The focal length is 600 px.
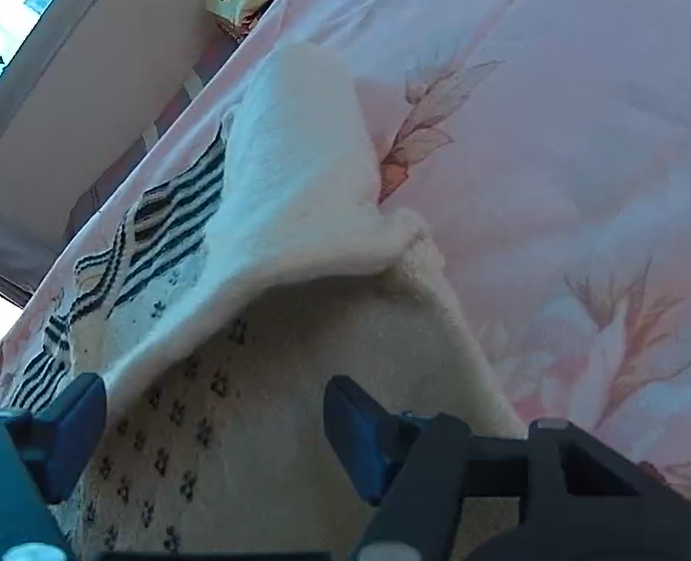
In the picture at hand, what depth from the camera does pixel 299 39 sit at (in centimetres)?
38.2

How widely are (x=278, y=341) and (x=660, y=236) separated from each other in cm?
13.8

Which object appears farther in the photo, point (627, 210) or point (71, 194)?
point (71, 194)

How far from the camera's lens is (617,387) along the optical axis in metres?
0.135

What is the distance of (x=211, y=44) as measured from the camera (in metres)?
1.712

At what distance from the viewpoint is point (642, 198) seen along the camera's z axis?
6.00 inches

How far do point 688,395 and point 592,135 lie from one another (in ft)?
0.284

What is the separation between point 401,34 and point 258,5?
3.259 feet

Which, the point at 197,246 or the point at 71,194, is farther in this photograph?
the point at 71,194

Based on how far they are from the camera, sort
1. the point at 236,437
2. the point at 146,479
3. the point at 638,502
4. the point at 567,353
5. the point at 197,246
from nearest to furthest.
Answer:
the point at 638,502 < the point at 567,353 < the point at 236,437 < the point at 146,479 < the point at 197,246

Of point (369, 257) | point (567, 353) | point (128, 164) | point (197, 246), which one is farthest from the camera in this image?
point (128, 164)

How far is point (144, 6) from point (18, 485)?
6.158ft

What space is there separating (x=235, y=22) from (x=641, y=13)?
4.036 ft

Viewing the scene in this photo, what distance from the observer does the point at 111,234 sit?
451 millimetres

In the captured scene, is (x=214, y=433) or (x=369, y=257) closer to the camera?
(x=369, y=257)

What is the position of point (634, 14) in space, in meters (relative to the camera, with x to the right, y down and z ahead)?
(0.106, -0.088, 0.178)

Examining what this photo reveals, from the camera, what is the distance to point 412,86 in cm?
26.0

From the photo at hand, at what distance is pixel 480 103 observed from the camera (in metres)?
0.220

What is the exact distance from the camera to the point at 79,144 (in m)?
1.769

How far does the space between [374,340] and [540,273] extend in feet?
0.181

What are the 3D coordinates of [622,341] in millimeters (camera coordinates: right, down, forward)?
(70, 16, 139)

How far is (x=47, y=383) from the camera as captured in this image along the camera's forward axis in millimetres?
386

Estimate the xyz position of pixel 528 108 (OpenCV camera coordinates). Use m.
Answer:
(0.066, -0.059, 0.200)
